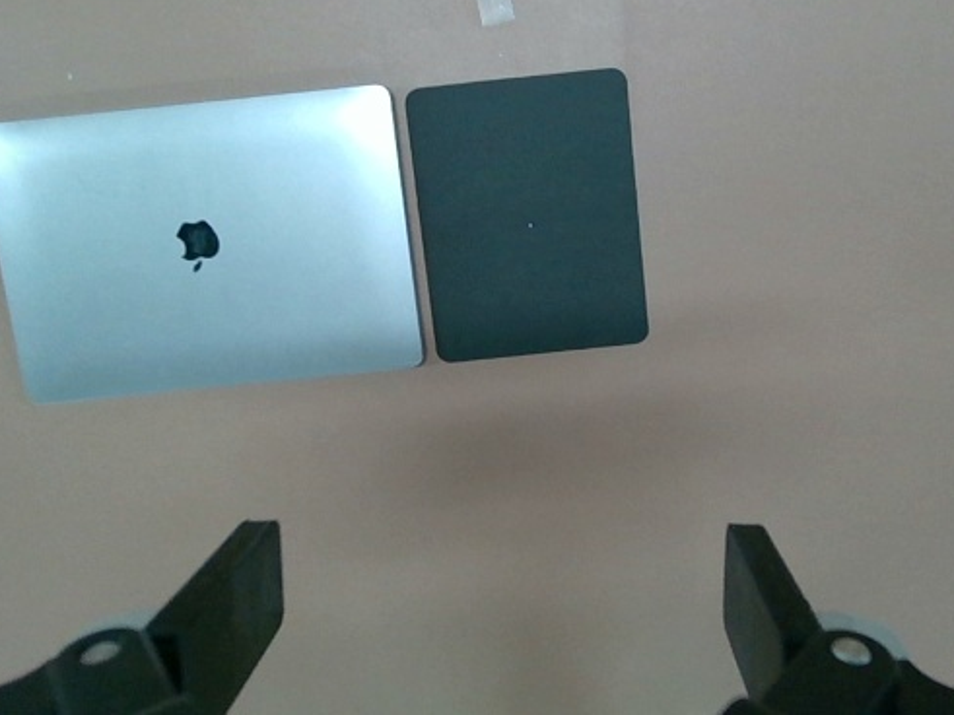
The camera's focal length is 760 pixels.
* **the silver laptop estimated length:** 31 centimeters
* **the silver laptop est. width:** 21 centimeters
* **depth to the silver laptop:** 56 centimeters
* **the small pale scrap z distance from camera:** 54 centimeters
